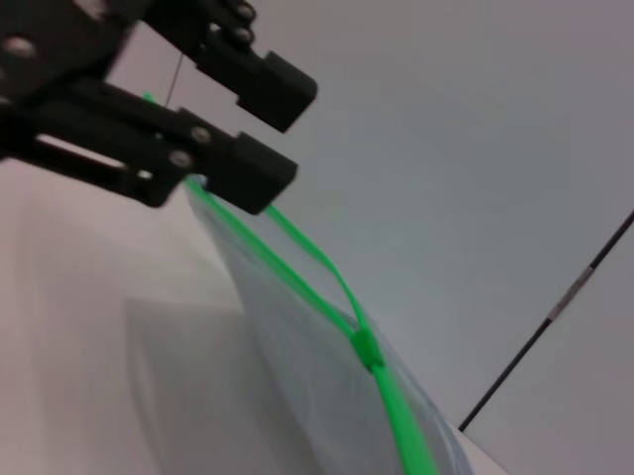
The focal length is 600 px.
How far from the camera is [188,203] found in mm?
556

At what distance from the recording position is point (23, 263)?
427mm

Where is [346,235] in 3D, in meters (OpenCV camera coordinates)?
(0.019, -0.003, 0.514)

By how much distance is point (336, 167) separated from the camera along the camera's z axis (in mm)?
509

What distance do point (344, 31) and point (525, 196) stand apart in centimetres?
19.7

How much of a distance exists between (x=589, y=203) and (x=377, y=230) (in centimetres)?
16.5

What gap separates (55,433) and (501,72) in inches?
13.95

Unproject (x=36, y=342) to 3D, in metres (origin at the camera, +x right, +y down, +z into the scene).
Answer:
(-0.178, 0.065, 0.376)

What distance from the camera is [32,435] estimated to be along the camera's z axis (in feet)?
1.063

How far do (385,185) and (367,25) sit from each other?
4.93 inches

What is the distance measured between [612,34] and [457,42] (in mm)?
102

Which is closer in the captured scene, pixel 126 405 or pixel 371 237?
pixel 126 405

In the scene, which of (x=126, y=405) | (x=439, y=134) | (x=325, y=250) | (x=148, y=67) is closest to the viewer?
(x=126, y=405)

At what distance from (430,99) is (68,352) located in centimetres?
30.3

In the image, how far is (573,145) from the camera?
15.28 inches

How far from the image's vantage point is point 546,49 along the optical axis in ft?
1.278

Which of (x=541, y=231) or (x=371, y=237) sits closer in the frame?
(x=541, y=231)

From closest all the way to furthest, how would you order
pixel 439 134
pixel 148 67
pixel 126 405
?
pixel 126 405
pixel 439 134
pixel 148 67

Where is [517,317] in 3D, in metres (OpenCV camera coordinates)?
(0.138, 0.056, 0.431)

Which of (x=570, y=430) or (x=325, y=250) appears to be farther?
(x=325, y=250)

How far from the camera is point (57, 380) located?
36.1 centimetres

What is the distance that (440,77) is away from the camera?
43.8cm

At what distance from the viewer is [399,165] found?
1.542ft
